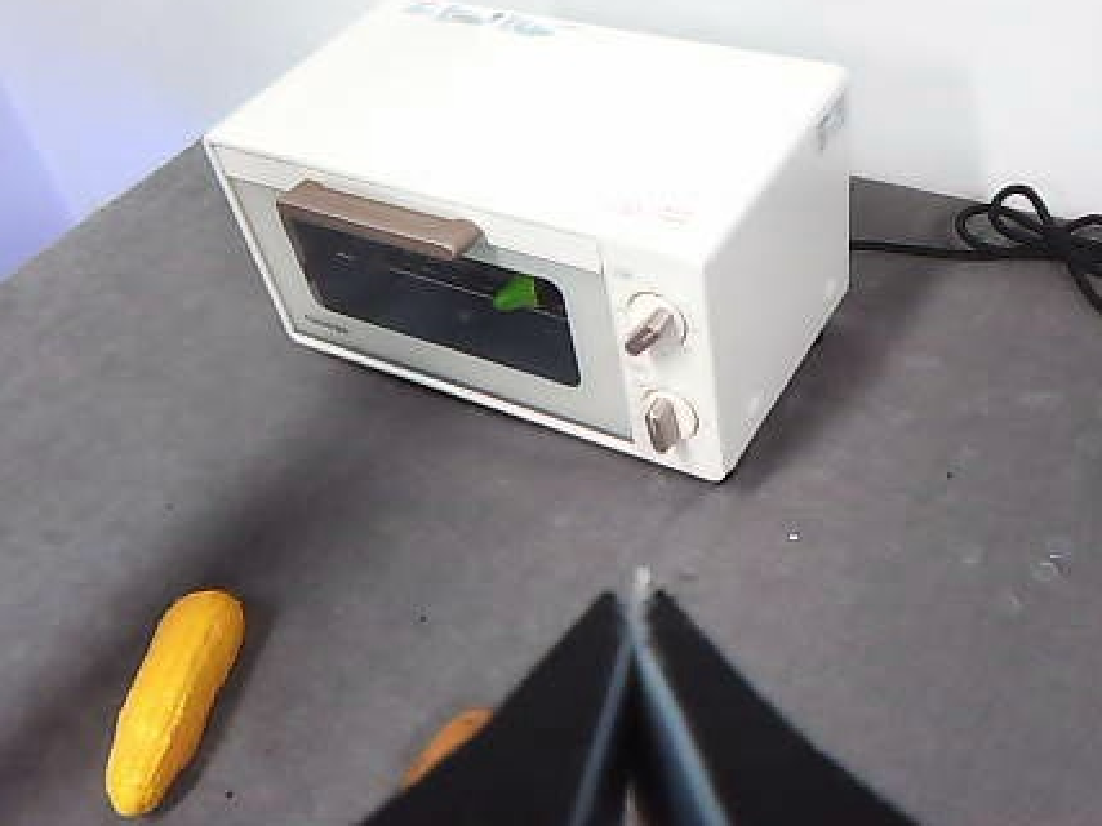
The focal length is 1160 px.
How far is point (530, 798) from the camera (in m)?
0.084
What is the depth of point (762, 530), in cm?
71.9
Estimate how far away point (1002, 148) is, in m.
0.884
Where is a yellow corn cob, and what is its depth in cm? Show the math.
Location: (184, 669)
Edge pixels: (122, 815), (217, 592)
Apparent size = √((217 - 122)² + (815 - 592)²) = 242 px
Physical size ≈ 12.9 cm
Depth = focal length · physical size / apparent size = 1160 · 12.9 / 242 = 61.8 cm
